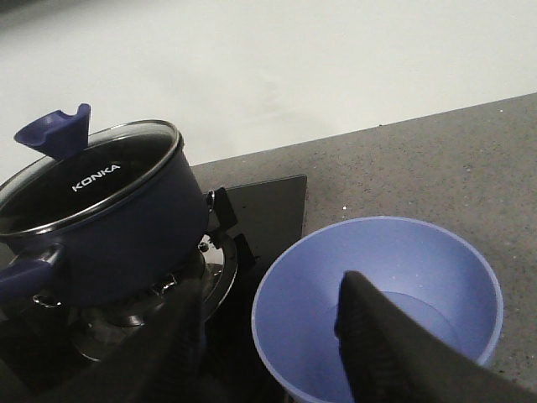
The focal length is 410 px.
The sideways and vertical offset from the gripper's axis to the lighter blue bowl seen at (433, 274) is 11.9 centimetres right and 9.0 centimetres down.
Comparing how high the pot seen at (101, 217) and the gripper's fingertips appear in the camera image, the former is higher.
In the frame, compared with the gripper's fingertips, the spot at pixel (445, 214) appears higher.
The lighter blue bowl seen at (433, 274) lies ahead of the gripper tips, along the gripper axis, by 15.9 centimetres.
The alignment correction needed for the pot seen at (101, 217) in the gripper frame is 11.9 centimetres left and 4.8 centimetres down.
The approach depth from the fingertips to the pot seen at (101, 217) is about 17.1 centimetres.
